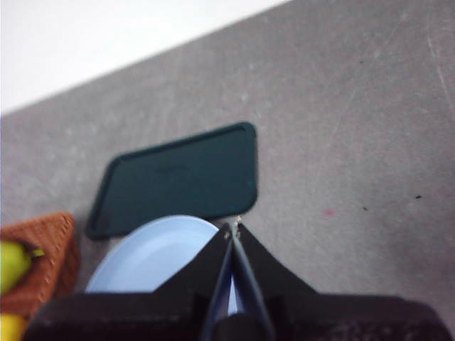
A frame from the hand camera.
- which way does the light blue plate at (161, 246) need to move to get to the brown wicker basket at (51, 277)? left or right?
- Left.
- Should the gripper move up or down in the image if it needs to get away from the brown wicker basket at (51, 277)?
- Up.
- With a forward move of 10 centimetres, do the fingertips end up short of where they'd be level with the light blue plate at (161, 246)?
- Yep.
